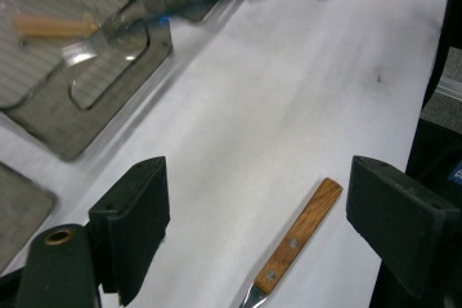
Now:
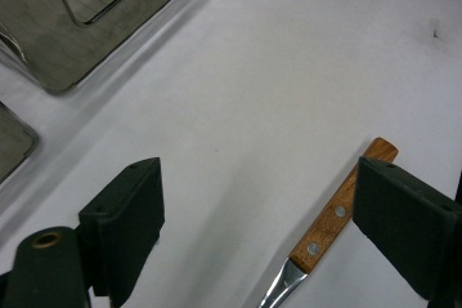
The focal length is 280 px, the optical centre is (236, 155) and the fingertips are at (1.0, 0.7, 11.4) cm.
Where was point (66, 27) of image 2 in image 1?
[73, 113]
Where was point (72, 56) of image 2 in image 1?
[79, 131]
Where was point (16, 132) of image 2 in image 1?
[40, 198]
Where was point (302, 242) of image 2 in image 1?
[264, 269]
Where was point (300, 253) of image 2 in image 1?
[261, 279]
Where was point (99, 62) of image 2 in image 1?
[101, 130]
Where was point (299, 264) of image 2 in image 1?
[260, 288]
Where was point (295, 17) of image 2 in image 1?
[259, 74]
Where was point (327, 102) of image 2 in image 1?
[286, 148]
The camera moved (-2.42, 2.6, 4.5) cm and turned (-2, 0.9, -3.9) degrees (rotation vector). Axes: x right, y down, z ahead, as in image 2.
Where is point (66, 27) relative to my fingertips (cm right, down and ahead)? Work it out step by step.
In image 1: (73, 113)
Lens distortion: small
With the camera's turn undone = (73, 113) rotated by (2, -0.9, 3.9) degrees = (70, 91)
Parallax in y = 91 − 27 = 64 px
Pixels from centre = 91 − 155 = -64 px
Depth = (focal length × move down − pixels from centre × move ahead) / parallax = (280 × 2.6 − (-64) × 4.5) / 64 = (728 − (-288)) / 64 = 1016 / 64 = 15.9 cm
Right of the camera = (x − centre x) × depth / focal length = (66 − 236) × 15.9 / 280 = -9.7 cm
Down from the camera = (y − centre y) × depth / focal length = (27 − 155) × 15.9 / 280 = -7.3 cm
Offset = (right, down, depth) − fingertips = (-9.7, -7.3, 15.9) − (1.0, 0.7, 11.4) = (-10.7, -8.0, 4.5) cm
Is that point where the fingertips would close? no
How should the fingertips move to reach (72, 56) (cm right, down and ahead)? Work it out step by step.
In image 1: (79, 131)
Lens distortion: small
With the camera's turn undone = (79, 131) rotated by (2, -0.9, 3.9) degrees = (75, 110)
Parallax in y = 110 − 56 = 54 px
Pixels from centre = 110 − 155 = -45 px
Depth = (focal length × move down − pixels from centre × move ahead) / parallax = (280 × 2.6 − (-45) × 4.5) / 54 = (728 − (-202.5)) / 54 = 930.5 / 54 = 17.2 cm
Right of the camera = (x − centre x) × depth / focal length = (72 − 236) × 17.2 / 280 = -10.1 cm
Down from the camera = (y − centre y) × depth / focal length = (56 − 155) × 17.2 / 280 = -6.1 cm
Offset = (right, down, depth) − fingertips = (-10.1, -6.1, 17.2) − (1.0, 0.7, 11.4) = (-11.1, -6.8, 5.8) cm
Is that point where the fingertips would close? no
